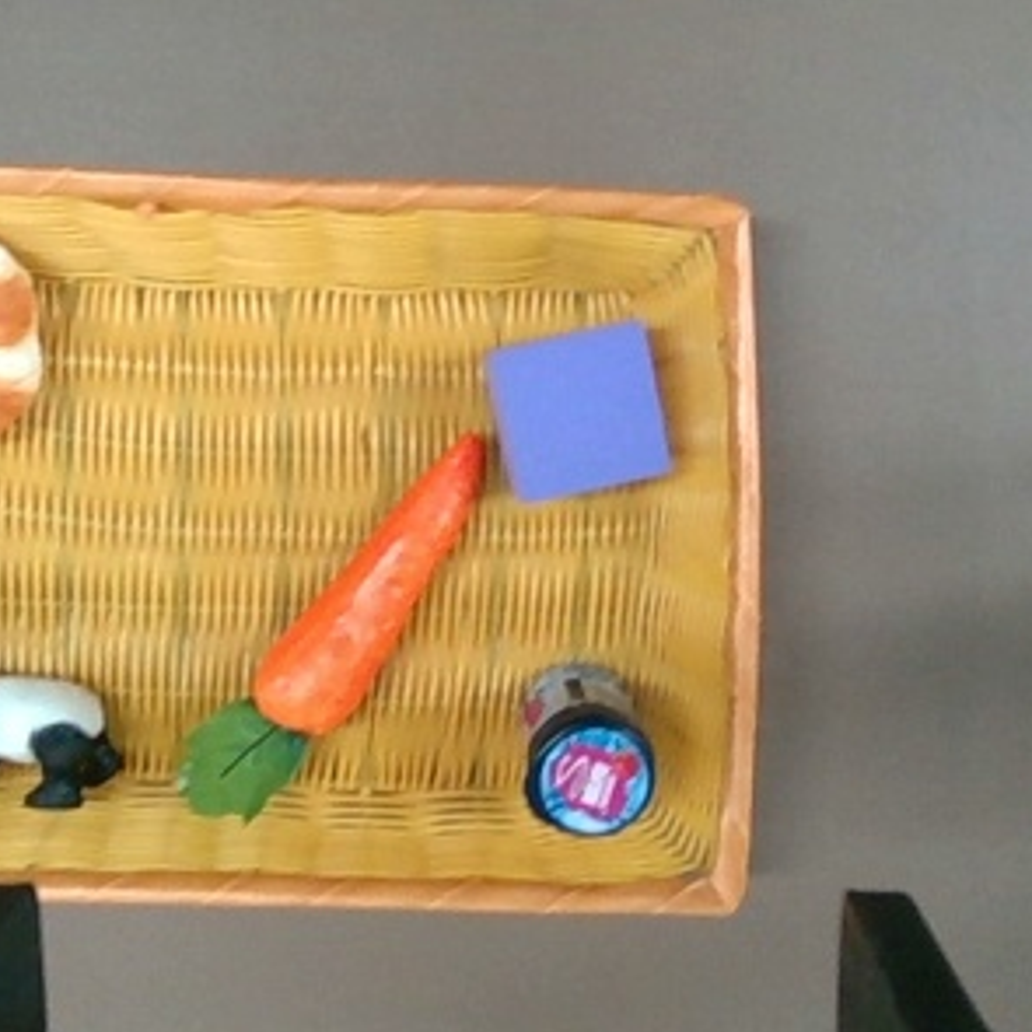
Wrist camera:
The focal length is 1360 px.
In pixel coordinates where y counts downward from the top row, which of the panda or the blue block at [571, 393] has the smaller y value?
The blue block
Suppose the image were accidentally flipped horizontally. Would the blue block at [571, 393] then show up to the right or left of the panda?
Left
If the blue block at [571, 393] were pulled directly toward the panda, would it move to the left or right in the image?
Left
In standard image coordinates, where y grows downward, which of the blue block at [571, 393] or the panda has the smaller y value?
The blue block
